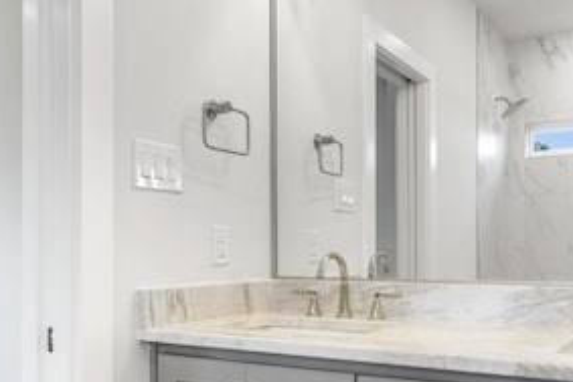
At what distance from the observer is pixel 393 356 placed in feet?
3.99

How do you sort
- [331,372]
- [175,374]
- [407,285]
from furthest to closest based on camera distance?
[407,285] > [175,374] > [331,372]

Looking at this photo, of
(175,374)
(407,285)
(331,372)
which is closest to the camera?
(331,372)

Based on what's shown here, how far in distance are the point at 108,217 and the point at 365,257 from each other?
0.88 meters

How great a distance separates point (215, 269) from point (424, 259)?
25.6 inches

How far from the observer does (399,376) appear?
123 cm

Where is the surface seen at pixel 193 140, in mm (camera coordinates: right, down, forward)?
(-264, -139, 1819)

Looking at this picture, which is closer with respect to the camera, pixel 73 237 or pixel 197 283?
pixel 73 237

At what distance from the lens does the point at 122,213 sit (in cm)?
157

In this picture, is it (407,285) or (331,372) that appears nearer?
(331,372)

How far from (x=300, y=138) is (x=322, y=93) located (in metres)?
0.17

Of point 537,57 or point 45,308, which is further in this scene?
point 537,57

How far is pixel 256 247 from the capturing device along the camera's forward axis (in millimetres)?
2062

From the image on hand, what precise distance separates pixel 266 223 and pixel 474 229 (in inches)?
27.8

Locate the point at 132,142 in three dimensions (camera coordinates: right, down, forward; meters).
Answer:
(-0.39, -0.12, 1.62)

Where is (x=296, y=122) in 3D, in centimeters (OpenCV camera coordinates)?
(4, -23, 218)

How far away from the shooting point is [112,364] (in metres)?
1.49

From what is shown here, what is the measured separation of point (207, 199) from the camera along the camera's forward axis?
1.87 metres

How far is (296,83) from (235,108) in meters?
0.29

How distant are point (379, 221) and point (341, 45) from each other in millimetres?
630

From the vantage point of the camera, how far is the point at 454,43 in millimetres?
1933

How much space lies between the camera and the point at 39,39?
1.54 meters

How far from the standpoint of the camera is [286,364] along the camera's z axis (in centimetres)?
137
